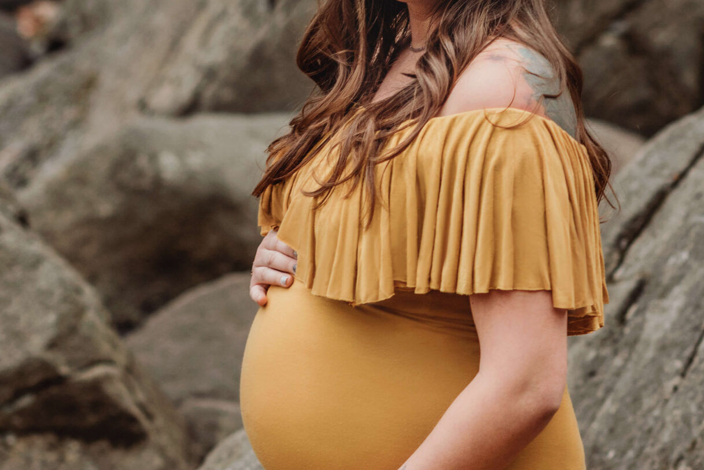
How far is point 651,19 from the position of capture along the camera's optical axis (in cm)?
614

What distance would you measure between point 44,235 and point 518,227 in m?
4.33

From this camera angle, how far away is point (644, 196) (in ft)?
11.7

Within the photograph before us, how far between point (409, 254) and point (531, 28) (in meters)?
0.45

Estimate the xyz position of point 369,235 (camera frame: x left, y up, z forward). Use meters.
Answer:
(-0.03, 0.00, 1.78)

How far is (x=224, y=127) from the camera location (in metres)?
5.83

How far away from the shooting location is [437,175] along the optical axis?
1723 mm

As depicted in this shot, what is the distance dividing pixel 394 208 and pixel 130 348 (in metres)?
3.44

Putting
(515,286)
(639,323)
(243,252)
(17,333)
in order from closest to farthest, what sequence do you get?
(515,286)
(639,323)
(17,333)
(243,252)

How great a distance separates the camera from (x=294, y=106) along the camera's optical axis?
647 centimetres

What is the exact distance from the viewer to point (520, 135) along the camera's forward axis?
169cm

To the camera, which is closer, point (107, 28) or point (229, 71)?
point (229, 71)

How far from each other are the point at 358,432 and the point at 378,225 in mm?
365

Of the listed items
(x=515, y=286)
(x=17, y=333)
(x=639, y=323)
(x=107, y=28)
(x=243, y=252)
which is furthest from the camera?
(x=107, y=28)

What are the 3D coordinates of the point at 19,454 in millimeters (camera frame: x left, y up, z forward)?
(1216, -802, 4251)

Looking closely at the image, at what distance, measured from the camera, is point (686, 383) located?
9.69ft

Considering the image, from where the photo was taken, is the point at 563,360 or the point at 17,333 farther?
the point at 17,333

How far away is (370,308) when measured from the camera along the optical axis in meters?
1.89

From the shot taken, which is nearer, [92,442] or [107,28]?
[92,442]

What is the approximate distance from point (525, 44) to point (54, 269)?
116 inches

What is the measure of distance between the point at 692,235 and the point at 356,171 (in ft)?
5.86

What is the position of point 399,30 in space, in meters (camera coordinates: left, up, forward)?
(-0.09, 0.39, 2.13)

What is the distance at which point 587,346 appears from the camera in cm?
332
